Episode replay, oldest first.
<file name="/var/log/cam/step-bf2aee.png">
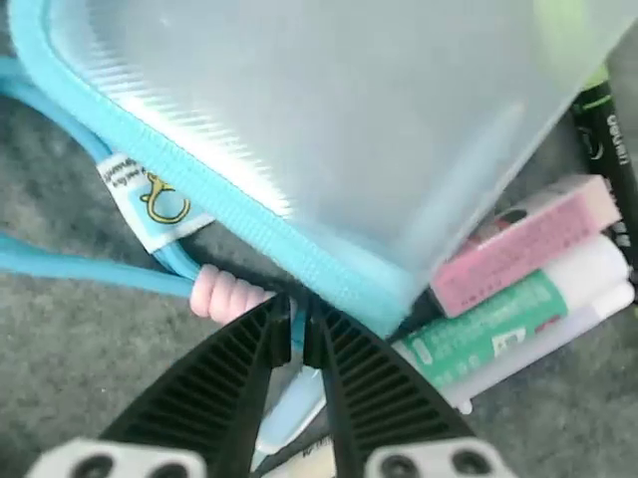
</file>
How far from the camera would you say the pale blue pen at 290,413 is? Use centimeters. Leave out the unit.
15.8
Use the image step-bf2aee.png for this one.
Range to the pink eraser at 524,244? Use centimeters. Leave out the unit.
15.0
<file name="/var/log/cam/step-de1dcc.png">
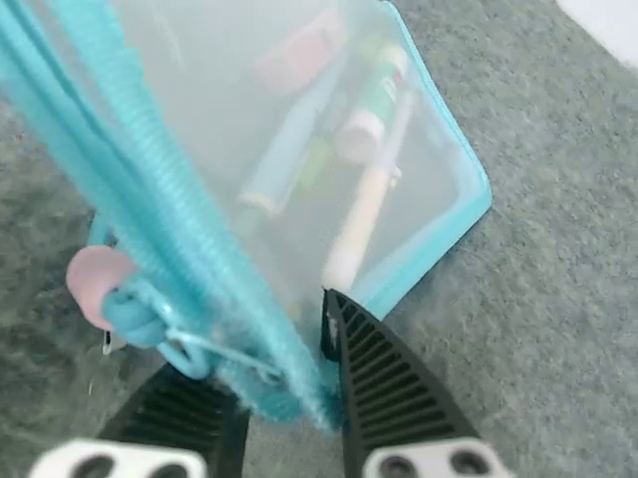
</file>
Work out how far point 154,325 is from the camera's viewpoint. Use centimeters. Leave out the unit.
9.3
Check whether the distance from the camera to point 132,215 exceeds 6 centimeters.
Yep.
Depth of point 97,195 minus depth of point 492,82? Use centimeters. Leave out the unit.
-17.5
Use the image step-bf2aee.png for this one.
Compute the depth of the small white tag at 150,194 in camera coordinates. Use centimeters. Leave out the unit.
15.4
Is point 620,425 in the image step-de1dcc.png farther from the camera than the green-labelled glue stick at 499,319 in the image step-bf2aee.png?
Yep.
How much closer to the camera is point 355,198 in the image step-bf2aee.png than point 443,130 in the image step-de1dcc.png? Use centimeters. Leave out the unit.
8.5
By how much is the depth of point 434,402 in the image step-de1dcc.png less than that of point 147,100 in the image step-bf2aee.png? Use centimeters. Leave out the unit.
5.6
